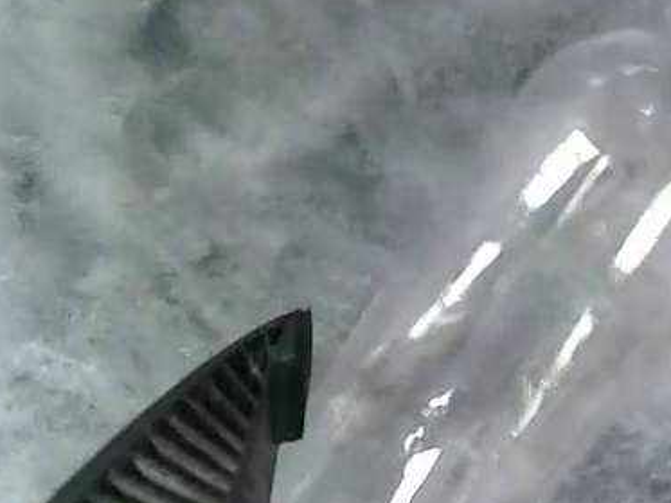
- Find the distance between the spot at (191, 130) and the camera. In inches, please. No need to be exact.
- Approximately 6 inches.
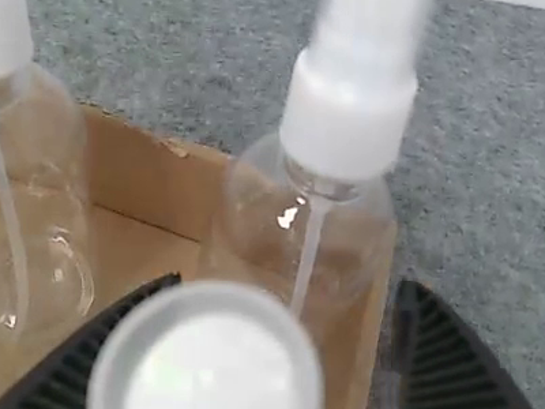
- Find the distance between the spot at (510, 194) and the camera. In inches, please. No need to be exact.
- Approximately 11 inches.
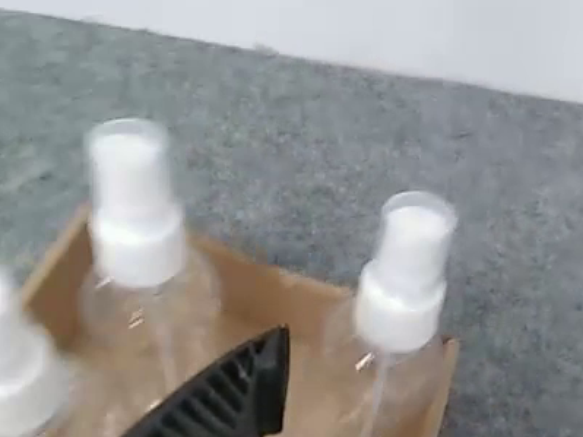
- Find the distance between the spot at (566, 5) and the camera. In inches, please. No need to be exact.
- Approximately 16 inches.
